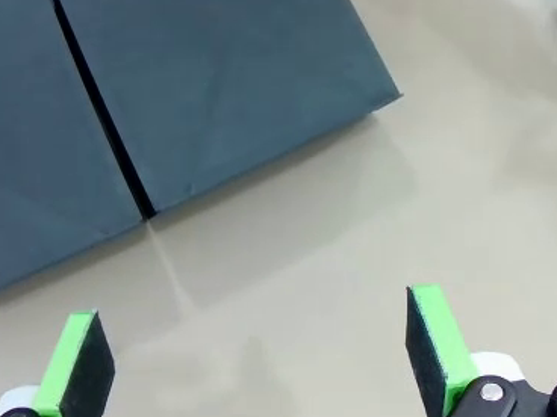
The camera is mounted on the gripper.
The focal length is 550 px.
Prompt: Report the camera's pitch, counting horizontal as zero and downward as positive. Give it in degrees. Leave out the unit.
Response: 70

